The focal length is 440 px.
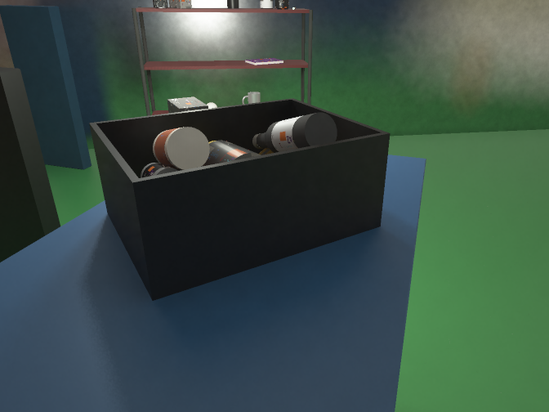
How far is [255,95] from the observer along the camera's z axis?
2.454m

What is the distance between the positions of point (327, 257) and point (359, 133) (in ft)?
0.732

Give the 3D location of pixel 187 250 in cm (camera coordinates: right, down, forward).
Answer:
(-11.5, 5.9, 58.9)

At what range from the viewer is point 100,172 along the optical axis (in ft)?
2.521

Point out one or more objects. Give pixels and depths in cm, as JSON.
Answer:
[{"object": "bottle", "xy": [181, 148], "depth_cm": 67.4}]

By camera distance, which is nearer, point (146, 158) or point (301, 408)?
point (301, 408)

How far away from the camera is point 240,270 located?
2.120ft

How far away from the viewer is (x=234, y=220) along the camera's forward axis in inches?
23.89

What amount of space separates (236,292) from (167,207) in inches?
5.98

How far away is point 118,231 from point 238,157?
25.3 centimetres

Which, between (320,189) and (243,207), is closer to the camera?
(243,207)

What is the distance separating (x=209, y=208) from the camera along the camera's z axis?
1.906 feet

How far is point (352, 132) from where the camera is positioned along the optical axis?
760 millimetres

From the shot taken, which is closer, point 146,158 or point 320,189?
point 320,189

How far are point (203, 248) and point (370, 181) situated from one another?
0.965ft

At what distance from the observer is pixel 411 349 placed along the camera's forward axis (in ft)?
5.080

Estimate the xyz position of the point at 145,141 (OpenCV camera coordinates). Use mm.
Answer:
(-232, -117, 802)

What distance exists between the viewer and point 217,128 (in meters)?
0.861
